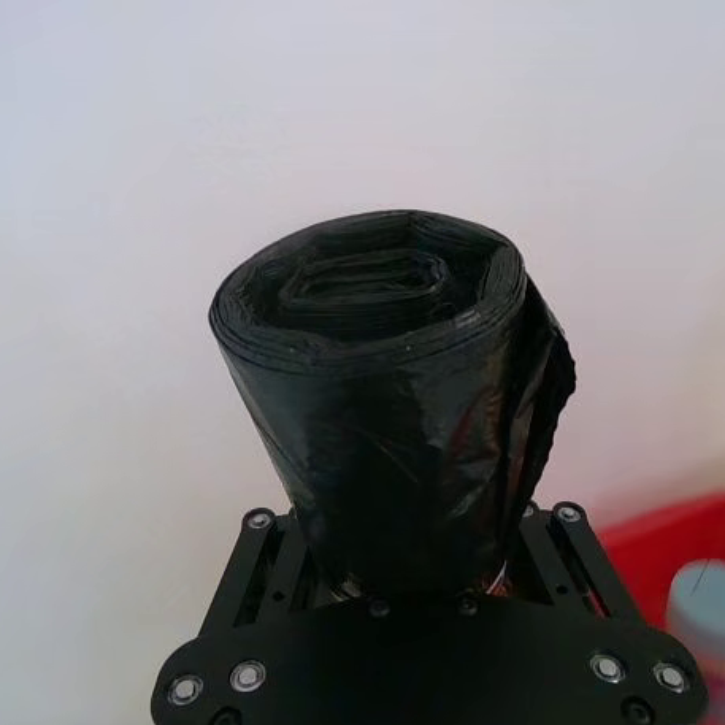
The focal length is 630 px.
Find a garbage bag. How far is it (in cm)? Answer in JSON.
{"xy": [394, 348], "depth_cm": 7.9}
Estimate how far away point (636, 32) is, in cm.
32.2
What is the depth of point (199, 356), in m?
0.275
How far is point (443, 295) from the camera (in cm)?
10.9
